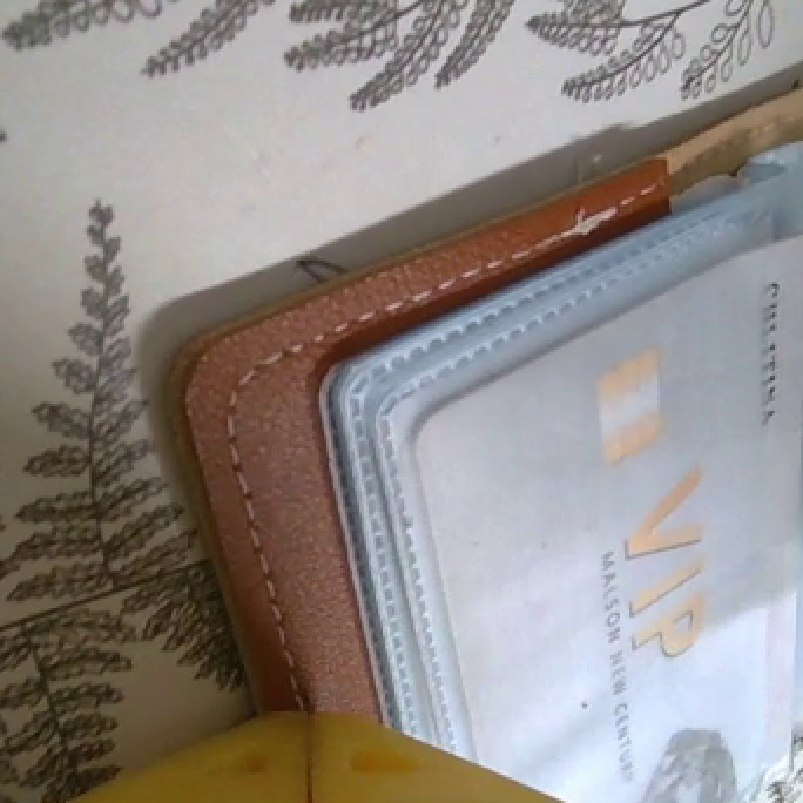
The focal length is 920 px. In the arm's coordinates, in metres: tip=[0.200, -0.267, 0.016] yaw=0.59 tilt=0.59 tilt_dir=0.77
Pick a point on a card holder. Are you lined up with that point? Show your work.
Card holder: at (247, 444)
Spot straight below the gripper: (281, 729)
Gap right in the picture ≈ -0.005 m
Gap up in the picture ≈ 0.036 m
Picture right, in the arm's axes = (cos(yaw), sin(yaw)) = (cos(0.59), sin(0.59)) = (0.831, 0.556)
Picture up, in the arm's axes = (-sin(yaw), cos(yaw)) = (-0.556, 0.831)
Move = gap right × picture right + gap up × picture up = -0.005 × (0.831, 0.556) + 0.036 × (-0.556, 0.831) = (-0.024, 0.027) m
Goal = tip + move = (0.200, -0.267) + (-0.024, 0.027) = (0.176, -0.240) m
Length of the move = √((-0.024)² + 0.027²) = 0.036 m
Lined up (within 0.02 m)? 0.036 ≥ 0.02, so no
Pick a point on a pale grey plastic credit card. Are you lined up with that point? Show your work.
Pale grey plastic credit card: at (613, 538)
Spot straight below the gripper: (281, 729)
Gap right in the picture ≈ 0.037 m
Gap up in the picture ≈ 0.017 m
Picture right, in the arm's axes = (cos(yaw), sin(yaw)) = (cos(0.59), sin(0.59)) = (0.831, 0.556)
Picture up, in the arm's axes = (-sin(yaw), cos(yaw)) = (-0.556, 0.831)
Move = gap right × picture right + gap up × picture up = 0.037 × (0.831, 0.556) + 0.017 × (-0.556, 0.831) = (0.021, 0.035) m
Goal = tip + move = (0.200, -0.267) + (0.021, 0.035) = (0.221, -0.232) m
Length of the move = √(0.021² + 0.035²) = 0.041 m
Lined up (within 0.02 m)? 0.041 ≥ 0.02, so no
